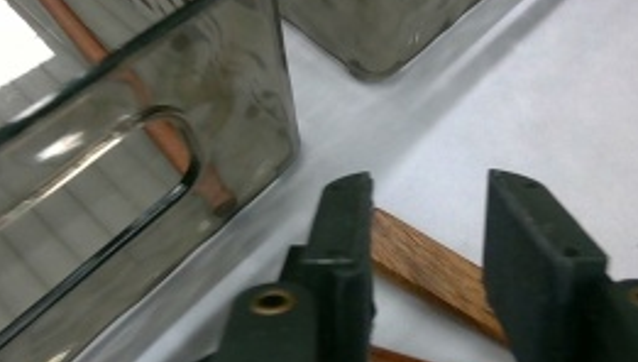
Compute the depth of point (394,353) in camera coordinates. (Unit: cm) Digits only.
12.7

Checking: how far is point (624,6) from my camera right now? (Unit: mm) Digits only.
191

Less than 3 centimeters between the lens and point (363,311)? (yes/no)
no

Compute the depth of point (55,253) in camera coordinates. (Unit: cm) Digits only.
15.7

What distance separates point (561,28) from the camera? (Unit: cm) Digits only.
18.8

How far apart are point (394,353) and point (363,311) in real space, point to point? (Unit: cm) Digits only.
5.7

